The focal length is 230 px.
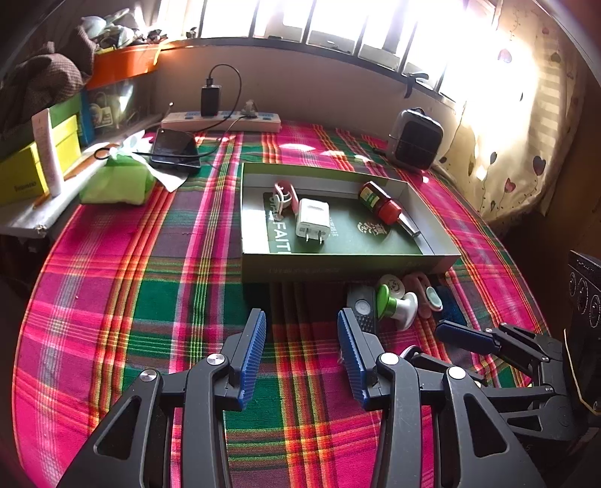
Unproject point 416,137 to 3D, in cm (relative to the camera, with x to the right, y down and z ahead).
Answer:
(24.8, -24.9, 40.1)

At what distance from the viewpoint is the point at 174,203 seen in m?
0.234

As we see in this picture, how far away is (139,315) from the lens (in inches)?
5.72

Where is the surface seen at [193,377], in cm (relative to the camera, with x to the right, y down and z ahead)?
(-3.6, 4.2, 6.5)

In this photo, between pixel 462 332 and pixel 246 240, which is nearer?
pixel 462 332

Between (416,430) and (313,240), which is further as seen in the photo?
(313,240)

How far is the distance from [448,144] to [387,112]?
8.91 inches

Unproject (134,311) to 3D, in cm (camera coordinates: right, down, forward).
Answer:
(-13.2, 4.5, 14.6)

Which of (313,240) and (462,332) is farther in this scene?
(313,240)

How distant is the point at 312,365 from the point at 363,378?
0.090 metres

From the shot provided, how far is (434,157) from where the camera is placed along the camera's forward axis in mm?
425

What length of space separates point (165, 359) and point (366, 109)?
69.3cm

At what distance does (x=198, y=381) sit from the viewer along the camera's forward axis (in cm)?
6.4

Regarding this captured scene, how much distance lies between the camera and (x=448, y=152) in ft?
1.905

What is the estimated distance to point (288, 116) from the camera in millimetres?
546

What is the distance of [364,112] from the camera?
1.782 ft

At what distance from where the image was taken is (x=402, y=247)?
0.259m

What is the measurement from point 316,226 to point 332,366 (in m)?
0.129

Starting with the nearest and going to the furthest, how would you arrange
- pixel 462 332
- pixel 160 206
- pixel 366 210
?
pixel 462 332 < pixel 160 206 < pixel 366 210

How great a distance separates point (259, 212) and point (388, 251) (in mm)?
150

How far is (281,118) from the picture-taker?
543 millimetres

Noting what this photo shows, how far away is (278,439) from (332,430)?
0.037 m

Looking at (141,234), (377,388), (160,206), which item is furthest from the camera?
(160,206)
